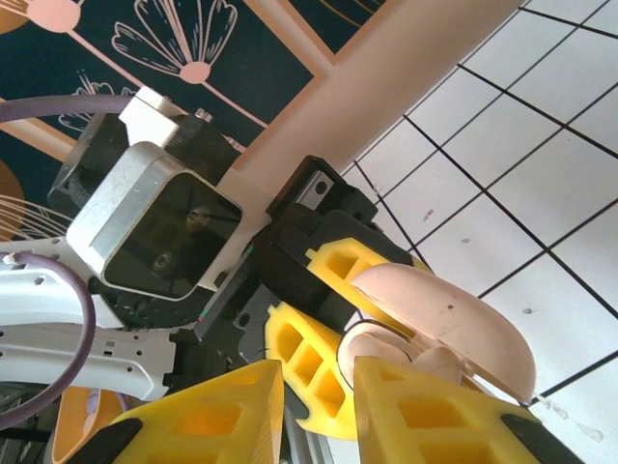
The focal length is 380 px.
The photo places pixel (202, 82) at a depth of 54.9 cm.
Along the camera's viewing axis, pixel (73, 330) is 37.4 cm out.
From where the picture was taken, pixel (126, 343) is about 39.8 cm away.
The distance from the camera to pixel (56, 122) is 53.4 cm.
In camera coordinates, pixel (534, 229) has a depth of 36.9 cm.
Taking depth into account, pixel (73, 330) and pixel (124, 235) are 33.4 cm apart.
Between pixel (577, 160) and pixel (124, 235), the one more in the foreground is pixel (124, 235).
